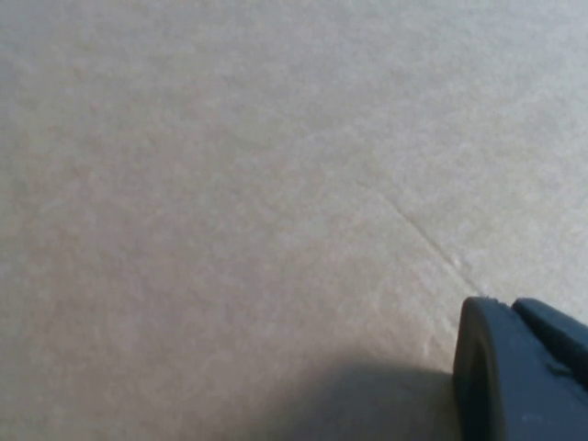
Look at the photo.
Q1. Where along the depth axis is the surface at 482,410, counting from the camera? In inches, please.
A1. Around 3.9 inches.

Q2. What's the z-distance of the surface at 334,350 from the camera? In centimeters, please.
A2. The surface at 334,350 sits about 12.9 centimeters away.

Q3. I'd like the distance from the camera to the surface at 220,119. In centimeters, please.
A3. About 16.6 centimeters from the camera.

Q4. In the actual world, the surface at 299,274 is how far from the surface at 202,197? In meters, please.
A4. ~0.033 meters

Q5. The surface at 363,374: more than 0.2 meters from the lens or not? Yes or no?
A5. No.

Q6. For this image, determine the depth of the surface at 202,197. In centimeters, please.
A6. About 14.9 centimeters.

